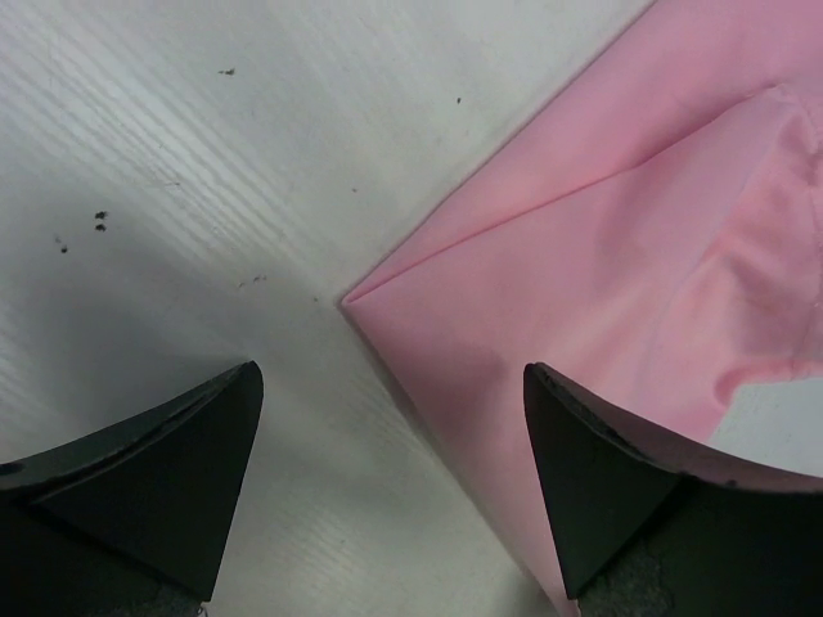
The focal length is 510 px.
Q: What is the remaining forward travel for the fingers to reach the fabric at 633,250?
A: The along-axis distance from the fingertips to the fabric at 633,250 works out to 7.8cm.
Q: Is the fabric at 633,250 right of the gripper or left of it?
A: The lateral correction needed for the fabric at 633,250 is to the right.
